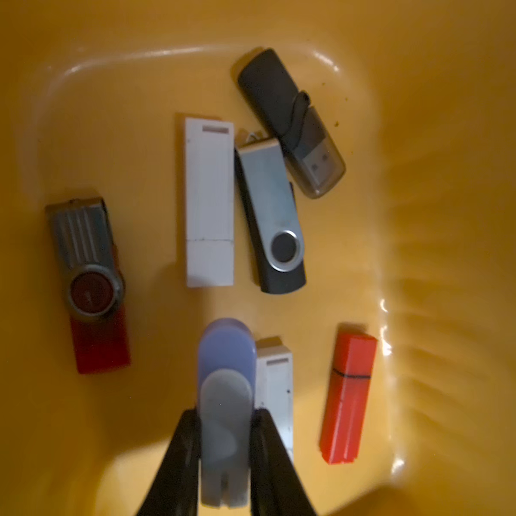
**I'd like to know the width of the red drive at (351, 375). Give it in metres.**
~0.017 metres

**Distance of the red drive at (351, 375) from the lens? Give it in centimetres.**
~12.7 centimetres

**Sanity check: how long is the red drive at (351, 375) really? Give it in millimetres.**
~55 millimetres

